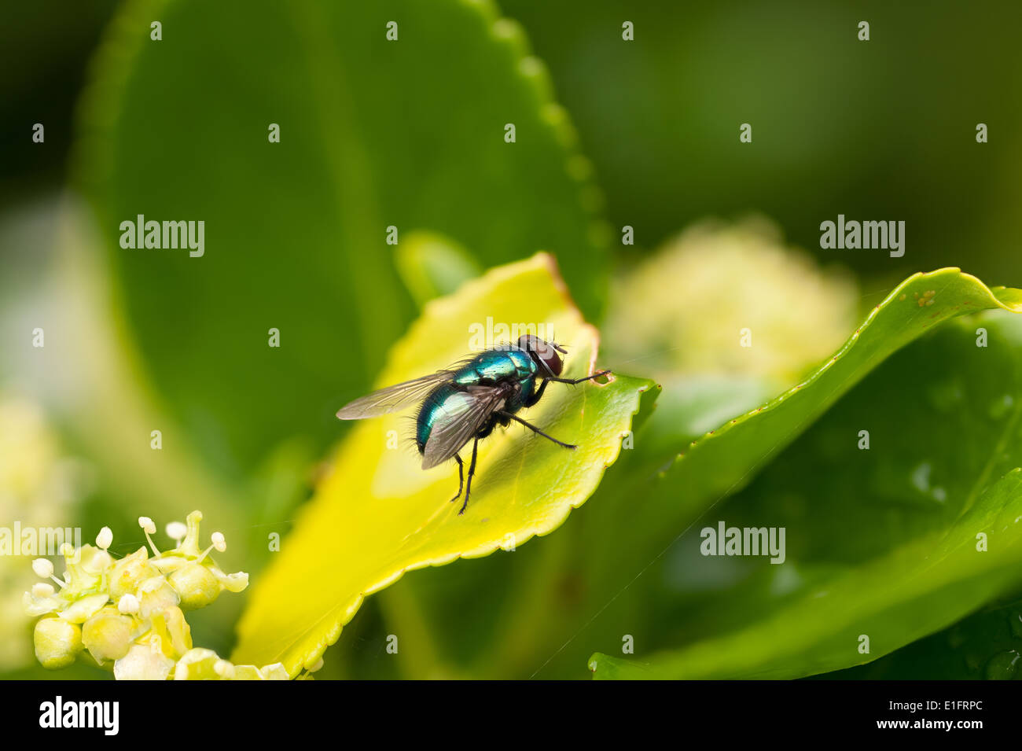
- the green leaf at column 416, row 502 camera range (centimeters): 7.0
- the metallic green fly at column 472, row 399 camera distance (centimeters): 7.6
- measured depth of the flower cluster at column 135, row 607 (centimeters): 6.4
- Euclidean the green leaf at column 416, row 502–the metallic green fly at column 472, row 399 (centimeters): 0.8
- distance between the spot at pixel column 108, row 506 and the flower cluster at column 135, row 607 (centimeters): 2.7
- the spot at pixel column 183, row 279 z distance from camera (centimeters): 9.3
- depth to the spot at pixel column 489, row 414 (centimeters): 7.6
